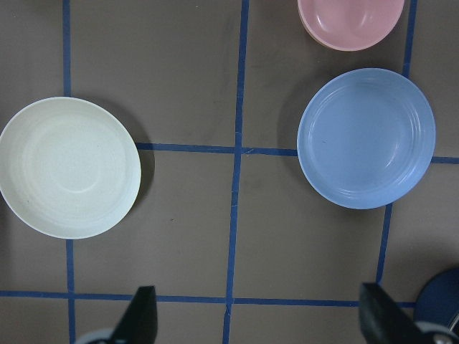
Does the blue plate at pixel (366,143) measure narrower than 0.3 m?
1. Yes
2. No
1. Yes

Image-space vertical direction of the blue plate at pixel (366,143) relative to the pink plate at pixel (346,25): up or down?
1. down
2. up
1. down

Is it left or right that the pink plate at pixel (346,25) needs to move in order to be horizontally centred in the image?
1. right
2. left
2. left

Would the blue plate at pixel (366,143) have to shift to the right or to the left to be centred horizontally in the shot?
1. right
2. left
2. left

